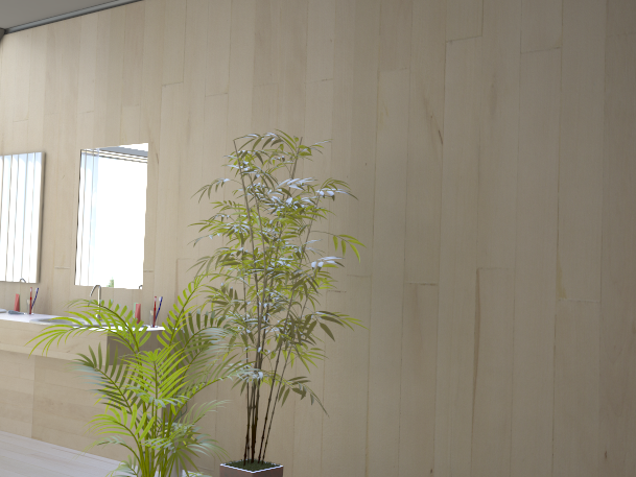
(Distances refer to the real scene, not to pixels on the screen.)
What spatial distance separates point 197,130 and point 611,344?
8.43ft

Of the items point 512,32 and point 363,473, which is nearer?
point 512,32

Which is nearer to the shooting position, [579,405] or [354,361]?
[579,405]

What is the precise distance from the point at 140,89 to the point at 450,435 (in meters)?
2.79

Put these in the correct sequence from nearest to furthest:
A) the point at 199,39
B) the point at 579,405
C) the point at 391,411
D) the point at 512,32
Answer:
the point at 579,405, the point at 512,32, the point at 391,411, the point at 199,39

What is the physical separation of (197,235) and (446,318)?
164cm

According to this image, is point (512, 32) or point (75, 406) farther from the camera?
point (75, 406)

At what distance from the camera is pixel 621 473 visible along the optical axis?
11.8ft

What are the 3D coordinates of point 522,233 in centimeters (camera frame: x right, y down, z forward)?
(85, -2, 391)

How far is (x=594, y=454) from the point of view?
12.1 feet

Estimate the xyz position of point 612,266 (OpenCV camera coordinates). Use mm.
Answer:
(1145, 109, 3664)

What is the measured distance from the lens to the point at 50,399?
5.68 m

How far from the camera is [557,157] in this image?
3827 mm

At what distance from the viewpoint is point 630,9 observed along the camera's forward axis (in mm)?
3668

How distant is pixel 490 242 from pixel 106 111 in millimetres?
2781

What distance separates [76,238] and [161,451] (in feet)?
9.21

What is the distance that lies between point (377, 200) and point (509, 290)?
791mm

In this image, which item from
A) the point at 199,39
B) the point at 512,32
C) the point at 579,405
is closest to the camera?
the point at 579,405

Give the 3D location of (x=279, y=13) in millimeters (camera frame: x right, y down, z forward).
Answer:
(-203, -1180, 4819)

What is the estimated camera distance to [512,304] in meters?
3.92

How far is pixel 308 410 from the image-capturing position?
4.57 m

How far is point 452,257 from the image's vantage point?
4.11 m

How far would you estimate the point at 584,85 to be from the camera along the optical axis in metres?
3.77
